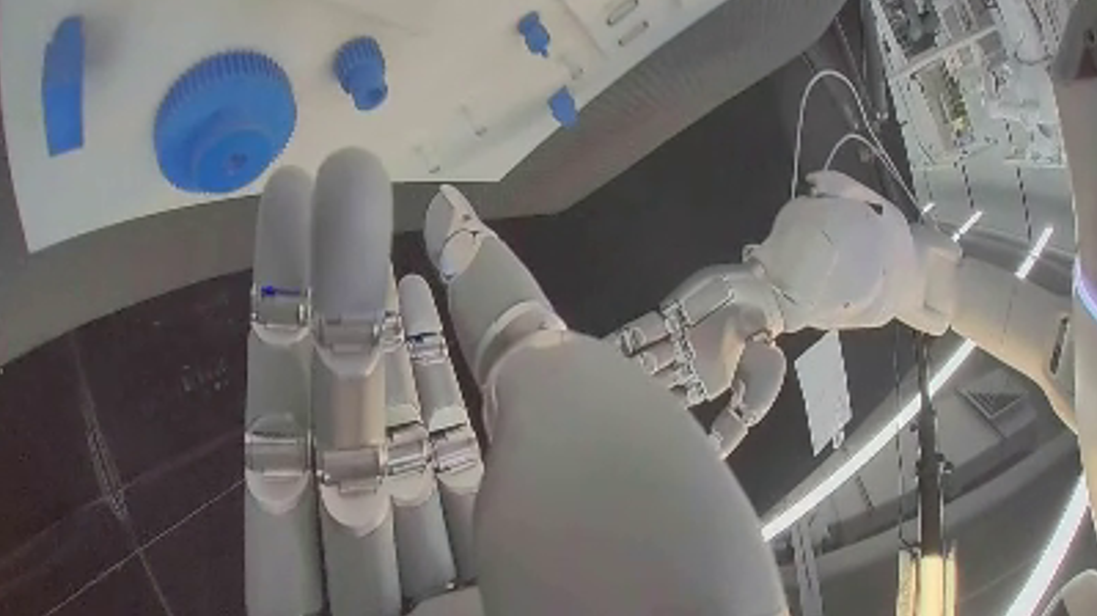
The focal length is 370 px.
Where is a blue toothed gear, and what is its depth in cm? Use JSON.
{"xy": [221, 122], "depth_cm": 10.1}
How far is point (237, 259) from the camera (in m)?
0.22
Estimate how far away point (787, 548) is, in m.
2.23
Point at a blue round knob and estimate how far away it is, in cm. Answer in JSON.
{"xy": [358, 67], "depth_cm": 13.3}
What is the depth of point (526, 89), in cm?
25.8
